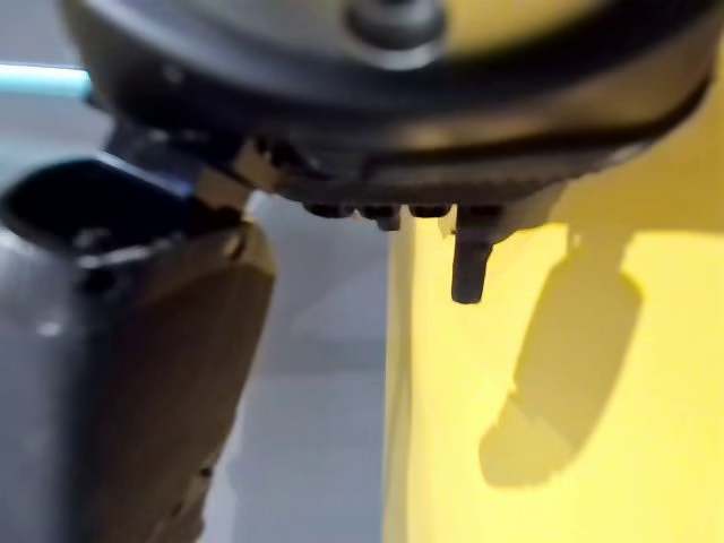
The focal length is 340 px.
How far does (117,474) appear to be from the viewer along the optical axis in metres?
0.055

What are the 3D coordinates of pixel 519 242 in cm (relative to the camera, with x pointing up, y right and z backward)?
(1.5, 6.2, -14.0)

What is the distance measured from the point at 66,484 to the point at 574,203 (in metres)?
0.141

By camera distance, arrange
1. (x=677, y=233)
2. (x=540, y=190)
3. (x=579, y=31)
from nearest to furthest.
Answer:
1. (x=579, y=31)
2. (x=540, y=190)
3. (x=677, y=233)

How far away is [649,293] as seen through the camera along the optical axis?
0.298 ft

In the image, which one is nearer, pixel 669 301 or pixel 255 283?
pixel 255 283

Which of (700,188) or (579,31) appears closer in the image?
(579,31)

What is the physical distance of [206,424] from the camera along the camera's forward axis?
67 millimetres

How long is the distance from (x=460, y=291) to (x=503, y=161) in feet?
0.198

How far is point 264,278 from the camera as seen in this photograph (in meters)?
0.067

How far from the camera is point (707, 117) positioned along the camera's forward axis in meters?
0.080

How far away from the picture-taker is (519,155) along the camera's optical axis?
0.167 feet

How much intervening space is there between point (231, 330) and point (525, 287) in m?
0.114

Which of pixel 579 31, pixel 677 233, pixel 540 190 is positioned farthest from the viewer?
pixel 677 233

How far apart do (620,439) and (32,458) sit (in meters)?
0.129

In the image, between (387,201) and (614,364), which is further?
(614,364)

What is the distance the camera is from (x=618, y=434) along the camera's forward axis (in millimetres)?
96

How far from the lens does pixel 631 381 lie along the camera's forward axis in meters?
0.093

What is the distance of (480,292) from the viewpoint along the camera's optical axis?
10.7 centimetres

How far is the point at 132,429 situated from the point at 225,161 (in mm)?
44

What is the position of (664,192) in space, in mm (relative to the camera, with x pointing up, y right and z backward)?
(23, 77, -89)

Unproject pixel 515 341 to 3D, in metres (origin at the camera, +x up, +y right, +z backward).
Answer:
(-0.025, 0.060, -0.141)

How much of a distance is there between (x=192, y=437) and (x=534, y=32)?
0.279 ft
